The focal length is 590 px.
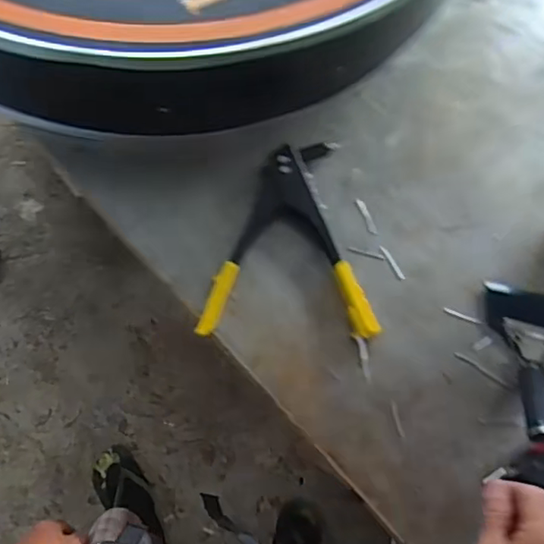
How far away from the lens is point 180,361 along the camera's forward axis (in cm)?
137.7

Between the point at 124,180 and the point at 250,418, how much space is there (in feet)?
2.599

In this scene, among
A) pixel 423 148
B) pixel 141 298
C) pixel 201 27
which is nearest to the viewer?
pixel 201 27

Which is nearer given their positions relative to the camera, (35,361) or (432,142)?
(432,142)

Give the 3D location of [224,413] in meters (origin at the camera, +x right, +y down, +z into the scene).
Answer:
(-0.110, 0.331, 1.340)

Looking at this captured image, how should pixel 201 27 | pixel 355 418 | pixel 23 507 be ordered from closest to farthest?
1. pixel 201 27
2. pixel 355 418
3. pixel 23 507

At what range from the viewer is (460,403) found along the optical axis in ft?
2.227

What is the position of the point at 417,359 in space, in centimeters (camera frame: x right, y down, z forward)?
(16.2, 10.1, 68.0)

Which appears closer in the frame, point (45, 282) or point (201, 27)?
point (201, 27)

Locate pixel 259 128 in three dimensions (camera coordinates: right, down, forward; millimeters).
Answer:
(-17, -168, 735)

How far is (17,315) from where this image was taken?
4.560 feet

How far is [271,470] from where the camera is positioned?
1.329m

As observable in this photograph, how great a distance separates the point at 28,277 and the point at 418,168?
1.023 metres

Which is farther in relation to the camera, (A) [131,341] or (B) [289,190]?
(A) [131,341]

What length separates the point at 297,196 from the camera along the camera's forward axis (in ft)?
2.271

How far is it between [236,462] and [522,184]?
0.875 m

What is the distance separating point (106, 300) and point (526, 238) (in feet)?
3.235

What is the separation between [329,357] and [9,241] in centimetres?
103.5

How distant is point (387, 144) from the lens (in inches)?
29.69

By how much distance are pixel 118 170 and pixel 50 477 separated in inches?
33.90

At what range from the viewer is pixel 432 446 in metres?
0.655

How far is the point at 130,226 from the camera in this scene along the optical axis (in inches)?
27.15

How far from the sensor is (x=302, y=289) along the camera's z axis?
2.246 ft
